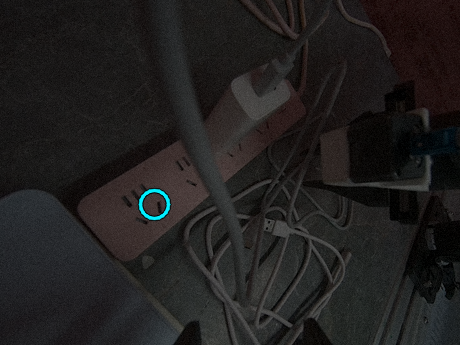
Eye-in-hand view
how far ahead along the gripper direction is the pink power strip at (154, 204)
7.2 cm.
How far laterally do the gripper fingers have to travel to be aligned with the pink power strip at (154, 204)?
Left 6.4 cm.
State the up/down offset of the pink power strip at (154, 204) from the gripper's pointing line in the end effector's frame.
Up 1.8 cm.
